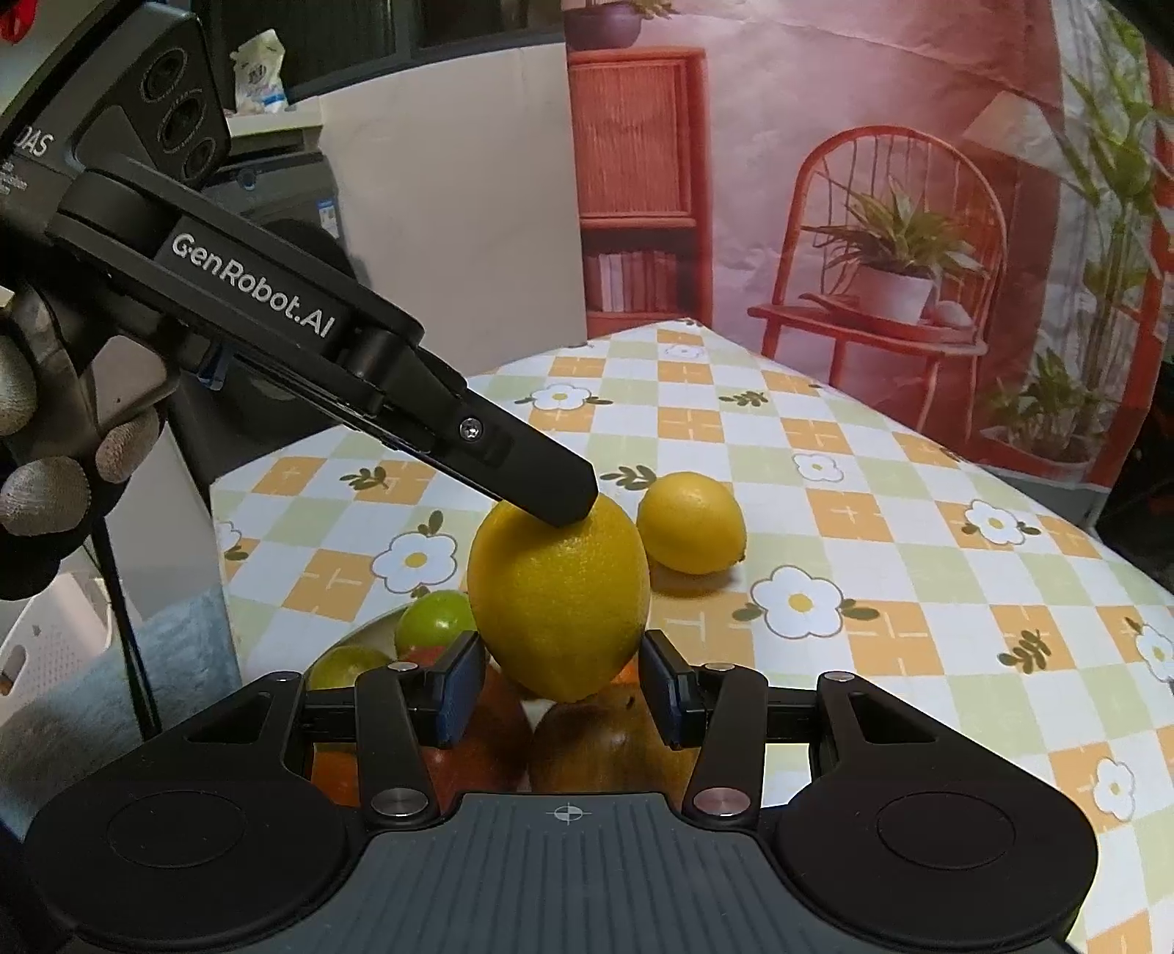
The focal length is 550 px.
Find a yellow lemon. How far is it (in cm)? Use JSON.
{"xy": [560, 601], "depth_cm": 12.6}
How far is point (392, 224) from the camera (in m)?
1.13
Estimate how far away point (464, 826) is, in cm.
5.3
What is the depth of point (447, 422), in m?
0.11
